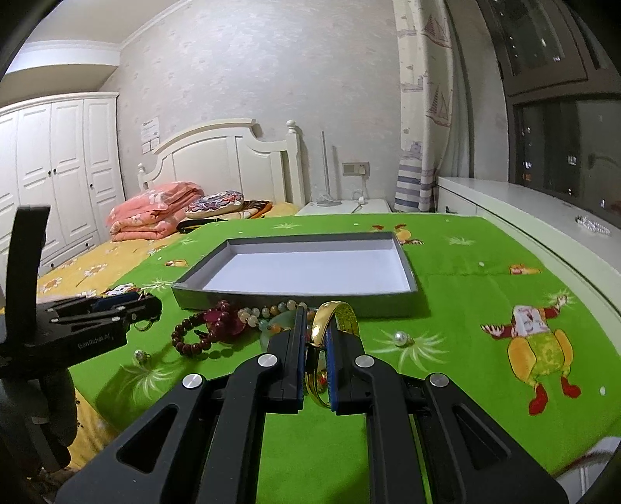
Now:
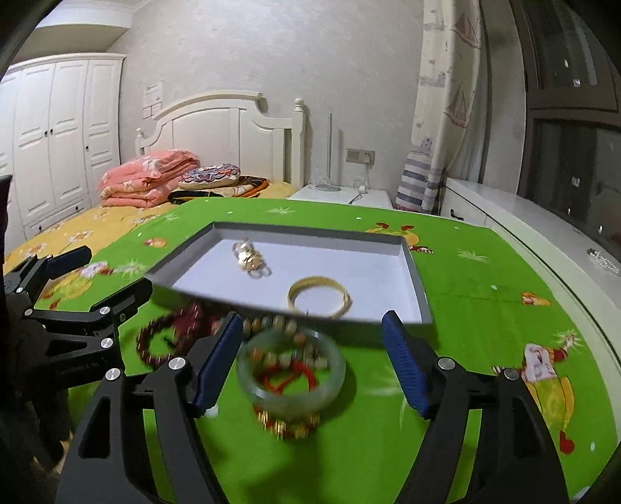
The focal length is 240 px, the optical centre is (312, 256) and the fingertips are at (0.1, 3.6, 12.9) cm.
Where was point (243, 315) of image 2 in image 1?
[263, 305]
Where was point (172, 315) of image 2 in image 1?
[202, 313]
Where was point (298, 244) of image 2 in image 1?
[304, 248]
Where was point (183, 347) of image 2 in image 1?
[216, 333]
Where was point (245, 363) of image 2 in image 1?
[267, 335]
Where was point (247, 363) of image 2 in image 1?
[268, 335]
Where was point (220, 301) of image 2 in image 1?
[243, 294]
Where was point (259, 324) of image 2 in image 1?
[276, 309]
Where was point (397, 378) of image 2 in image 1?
[393, 340]
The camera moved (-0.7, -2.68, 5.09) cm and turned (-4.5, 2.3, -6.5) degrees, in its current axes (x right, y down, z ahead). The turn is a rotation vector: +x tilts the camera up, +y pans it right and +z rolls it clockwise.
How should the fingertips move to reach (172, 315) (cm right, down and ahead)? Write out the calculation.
Same point in image 1: (202, 313)
Lens distortion: too large to triangulate
Depth ≈ 20.2 cm
Right of the camera ≈ -13.7 cm
Down from the camera ≈ 5.8 cm
From the fingertips = (right, down, depth) − fingertips = (-13.7, 5.8, 20.2) − (0.1, 3.6, 12.9) = (-13.8, 2.2, 7.3) cm
Would closing now pinch that exact spot? no
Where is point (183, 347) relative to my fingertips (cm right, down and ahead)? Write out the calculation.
Same point in image 1: (216, 333)
Lens distortion: too large to triangulate
Depth ≈ 15.6 cm
Right of the camera ≈ -9.9 cm
Down from the camera ≈ 7.0 cm
From the fingertips = (right, down, depth) − fingertips = (-9.9, 7.0, 15.6) − (0.1, 3.6, 12.9) = (-10.0, 3.4, 2.7) cm
Would closing now pinch that exact spot? no
